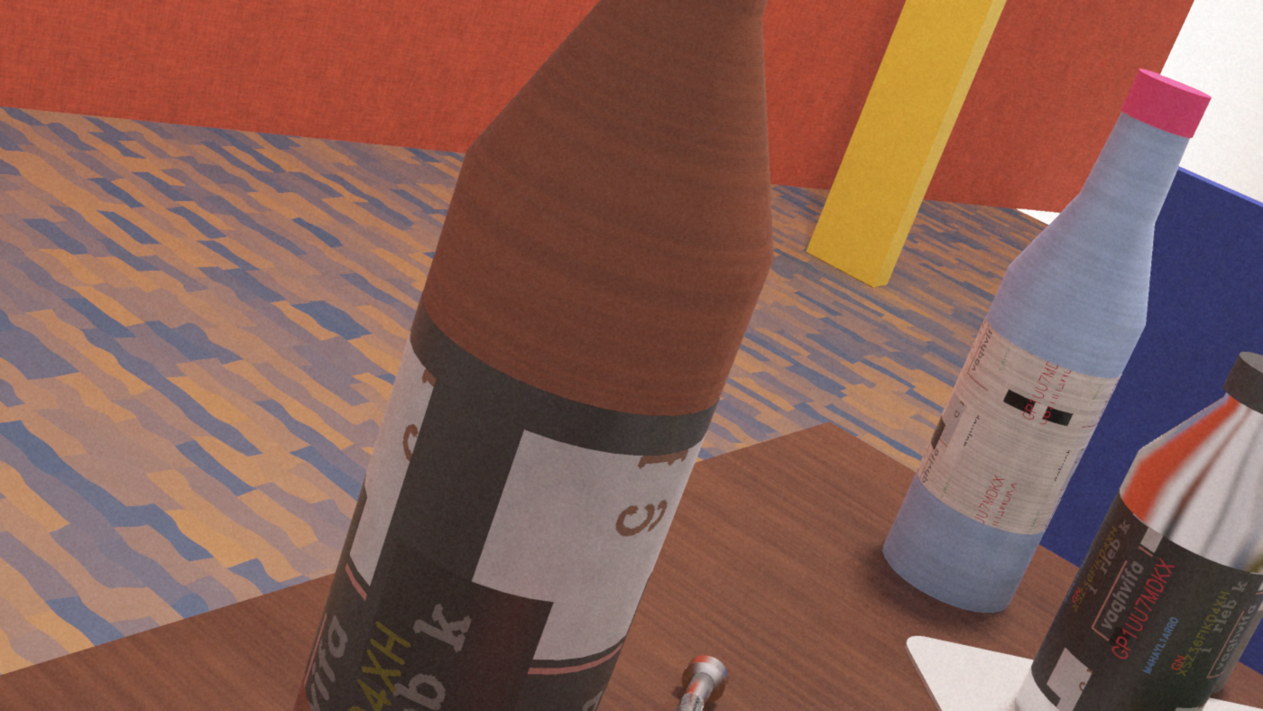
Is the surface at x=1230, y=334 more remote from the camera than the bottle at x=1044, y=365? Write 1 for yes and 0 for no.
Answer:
1
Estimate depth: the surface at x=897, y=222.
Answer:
372 centimeters.
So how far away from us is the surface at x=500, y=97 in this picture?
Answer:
365 centimeters.
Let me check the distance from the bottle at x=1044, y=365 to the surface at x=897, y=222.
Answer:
312 centimeters.
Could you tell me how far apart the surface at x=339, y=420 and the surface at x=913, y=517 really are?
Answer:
162 centimeters.
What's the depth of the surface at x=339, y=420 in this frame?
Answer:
222 centimeters.
